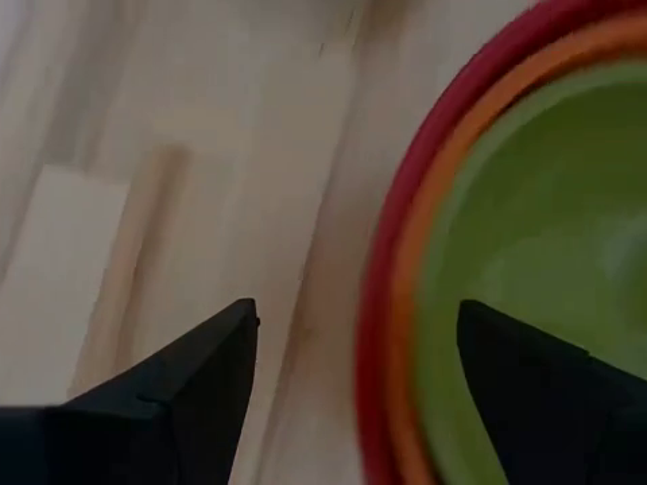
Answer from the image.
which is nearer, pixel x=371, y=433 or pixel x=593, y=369 pixel x=593, y=369
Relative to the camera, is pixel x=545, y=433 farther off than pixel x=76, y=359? no
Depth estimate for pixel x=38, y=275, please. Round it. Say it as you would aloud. eight inches
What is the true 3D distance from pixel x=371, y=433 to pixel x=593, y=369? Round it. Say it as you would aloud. three inches
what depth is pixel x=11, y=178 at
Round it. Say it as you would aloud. eight inches
